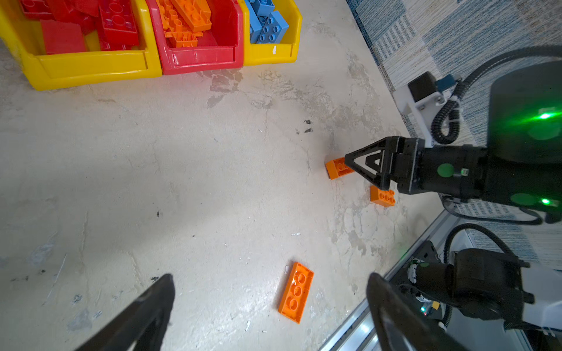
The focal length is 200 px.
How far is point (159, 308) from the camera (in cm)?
8.0
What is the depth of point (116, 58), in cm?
21.5
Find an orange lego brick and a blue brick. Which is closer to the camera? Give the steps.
Orange lego brick: at (295, 295), depth ≈ 26.7 cm
Blue brick: at (276, 26), depth ≈ 32.2 cm
Compare the depths: 26.7 < 32.2
Closer: orange lego brick
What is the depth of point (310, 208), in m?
0.330
